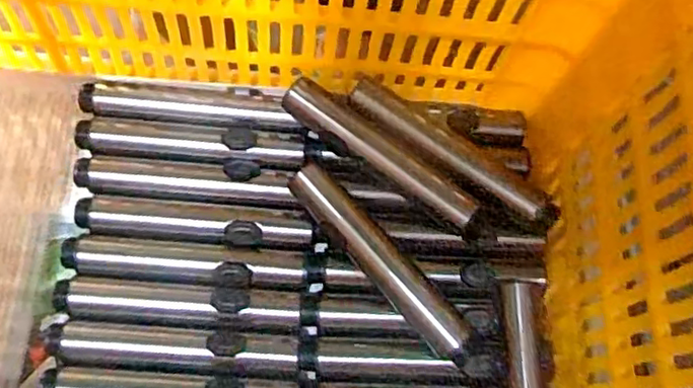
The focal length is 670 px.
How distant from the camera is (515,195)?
40.6cm

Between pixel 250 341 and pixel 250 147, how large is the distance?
0.413ft

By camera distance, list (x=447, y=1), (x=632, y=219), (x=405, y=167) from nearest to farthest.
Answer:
(x=632, y=219), (x=447, y=1), (x=405, y=167)

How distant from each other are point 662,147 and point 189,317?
275mm

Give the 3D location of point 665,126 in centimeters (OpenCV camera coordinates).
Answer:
(14.9, -3.2, 31.6)

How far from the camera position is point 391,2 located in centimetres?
38.2

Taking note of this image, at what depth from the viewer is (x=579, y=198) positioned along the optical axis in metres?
0.409

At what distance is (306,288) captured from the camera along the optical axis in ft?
1.356

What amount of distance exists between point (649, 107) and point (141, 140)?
0.303 meters

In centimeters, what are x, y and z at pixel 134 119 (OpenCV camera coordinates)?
(-14.0, -5.0, 44.1)

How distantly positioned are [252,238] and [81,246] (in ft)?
0.343

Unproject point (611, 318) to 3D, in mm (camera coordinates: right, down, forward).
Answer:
(136, 64, 347)

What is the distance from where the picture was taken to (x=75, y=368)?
38.8 centimetres

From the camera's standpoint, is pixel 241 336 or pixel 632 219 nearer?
pixel 632 219

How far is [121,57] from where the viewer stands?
44.3cm

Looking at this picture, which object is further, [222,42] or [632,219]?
[222,42]

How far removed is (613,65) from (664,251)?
0.114 metres

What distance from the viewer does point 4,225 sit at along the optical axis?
436 mm

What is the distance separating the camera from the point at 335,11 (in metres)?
0.394

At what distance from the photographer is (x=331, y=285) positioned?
1.356 feet

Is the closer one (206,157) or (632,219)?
(632,219)

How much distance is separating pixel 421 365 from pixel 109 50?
28.1 cm

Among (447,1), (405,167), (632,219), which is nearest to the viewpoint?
(632,219)
